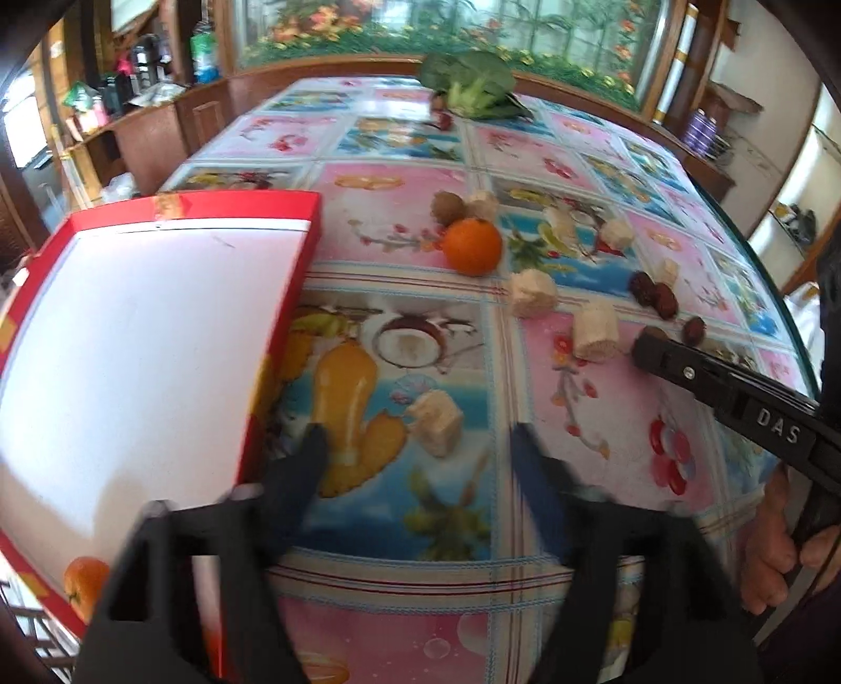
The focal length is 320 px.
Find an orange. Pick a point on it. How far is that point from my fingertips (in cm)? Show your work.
Where the fingertips would meet: at (416, 431), depth: about 13.1 cm
Orange: at (471, 245), depth: about 16.4 cm
Ahead = object depth - fingertip depth = 16.4 - 13.1 = 3.3 cm
Right of the fingertips: about 2.9 cm
Down from the fingertips: about -8.8 cm
Total distance = sqrt(ahead^2 + right^2 + down^2) = sqrt(3.3^2 + 2.9^2 + (-8.8)^2) = 9.8 cm
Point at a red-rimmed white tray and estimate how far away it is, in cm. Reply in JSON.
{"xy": [144, 329], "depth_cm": 13.3}
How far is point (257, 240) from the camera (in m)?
0.18
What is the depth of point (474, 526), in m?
0.11
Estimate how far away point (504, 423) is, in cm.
13.6
